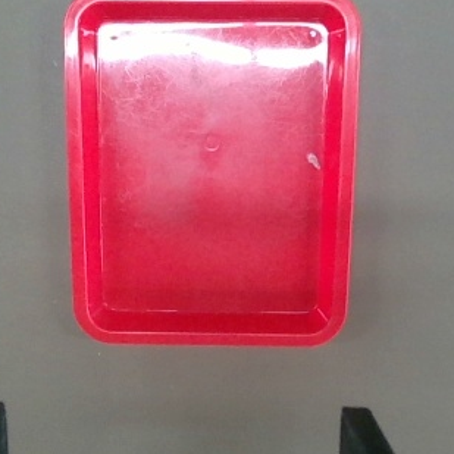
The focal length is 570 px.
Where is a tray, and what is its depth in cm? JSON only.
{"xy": [210, 96], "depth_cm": 53.9}
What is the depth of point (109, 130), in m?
0.547
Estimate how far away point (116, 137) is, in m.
0.548
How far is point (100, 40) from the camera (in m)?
0.532
